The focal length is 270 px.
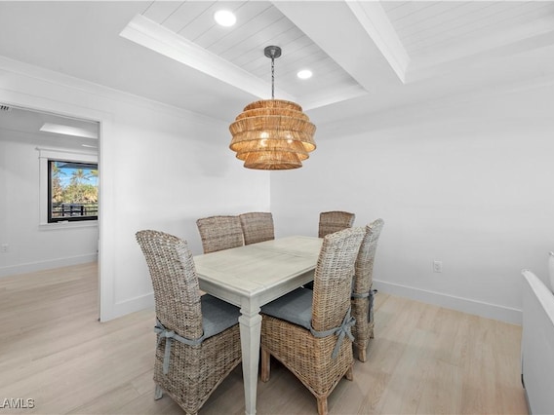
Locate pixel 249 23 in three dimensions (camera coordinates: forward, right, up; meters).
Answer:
(1.90, -0.20, 1.31)

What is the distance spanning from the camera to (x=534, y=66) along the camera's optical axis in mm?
2211

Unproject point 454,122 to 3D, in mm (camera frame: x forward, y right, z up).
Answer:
(2855, 1913, 921)

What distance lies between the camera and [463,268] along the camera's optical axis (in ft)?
9.29

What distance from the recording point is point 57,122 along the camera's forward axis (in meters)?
3.87

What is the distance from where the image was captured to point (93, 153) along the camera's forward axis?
5.17 metres

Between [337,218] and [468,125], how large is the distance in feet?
5.49

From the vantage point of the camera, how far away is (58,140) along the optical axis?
15.3 feet

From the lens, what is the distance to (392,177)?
10.8 ft

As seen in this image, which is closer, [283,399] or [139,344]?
[283,399]

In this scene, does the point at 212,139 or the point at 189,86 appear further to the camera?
the point at 212,139

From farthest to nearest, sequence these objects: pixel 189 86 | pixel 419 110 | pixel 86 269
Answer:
pixel 86 269
pixel 419 110
pixel 189 86

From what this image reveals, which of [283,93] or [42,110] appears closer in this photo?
[42,110]

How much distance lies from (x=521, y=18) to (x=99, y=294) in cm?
422

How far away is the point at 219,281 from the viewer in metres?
1.62

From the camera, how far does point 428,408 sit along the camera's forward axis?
5.15ft

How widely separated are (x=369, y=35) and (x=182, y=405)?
2522 mm

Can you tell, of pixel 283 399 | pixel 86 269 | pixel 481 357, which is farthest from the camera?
pixel 86 269

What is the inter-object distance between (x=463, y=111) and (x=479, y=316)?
2136 millimetres

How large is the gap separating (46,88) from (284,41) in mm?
2093

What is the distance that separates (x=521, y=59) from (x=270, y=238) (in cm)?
283

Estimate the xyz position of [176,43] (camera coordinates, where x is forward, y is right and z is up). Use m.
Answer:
(2.08, -0.78, 1.28)

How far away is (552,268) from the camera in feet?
4.49
